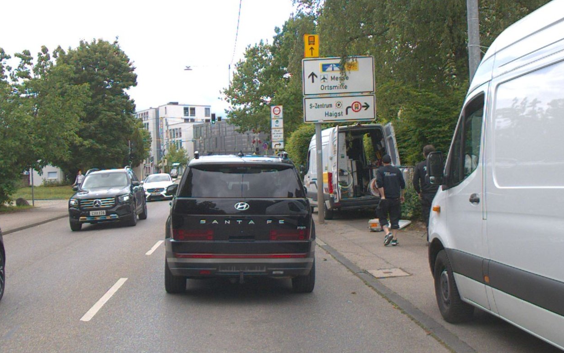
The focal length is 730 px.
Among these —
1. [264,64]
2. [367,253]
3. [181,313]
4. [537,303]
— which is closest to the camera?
[537,303]

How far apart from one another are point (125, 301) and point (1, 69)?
945 inches

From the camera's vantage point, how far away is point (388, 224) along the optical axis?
14.2 meters

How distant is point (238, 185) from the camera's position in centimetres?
843

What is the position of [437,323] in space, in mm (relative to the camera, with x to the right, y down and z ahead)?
(1540, 1381, 7387)

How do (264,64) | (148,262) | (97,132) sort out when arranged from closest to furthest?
(148,262)
(97,132)
(264,64)

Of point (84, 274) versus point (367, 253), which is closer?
point (84, 274)

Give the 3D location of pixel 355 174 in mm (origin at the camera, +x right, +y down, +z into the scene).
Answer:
(2133, -47, 21606)

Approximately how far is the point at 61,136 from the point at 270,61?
29.5m

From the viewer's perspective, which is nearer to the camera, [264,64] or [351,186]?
[351,186]

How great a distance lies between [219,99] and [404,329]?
53959 mm

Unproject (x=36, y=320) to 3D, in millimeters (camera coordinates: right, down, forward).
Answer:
(-2536, 1416, 7482)

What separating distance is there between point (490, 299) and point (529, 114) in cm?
177

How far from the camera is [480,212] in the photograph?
6.34 meters

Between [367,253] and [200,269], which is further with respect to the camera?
[367,253]

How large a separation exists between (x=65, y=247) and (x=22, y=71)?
16050 millimetres

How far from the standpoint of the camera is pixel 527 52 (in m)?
5.48

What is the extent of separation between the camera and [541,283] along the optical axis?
5.14 meters

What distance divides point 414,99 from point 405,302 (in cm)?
1017

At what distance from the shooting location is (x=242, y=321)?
781 centimetres

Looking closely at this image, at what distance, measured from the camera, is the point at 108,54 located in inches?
2210

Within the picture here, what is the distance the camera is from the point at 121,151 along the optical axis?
56851 millimetres

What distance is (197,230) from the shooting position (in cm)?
834
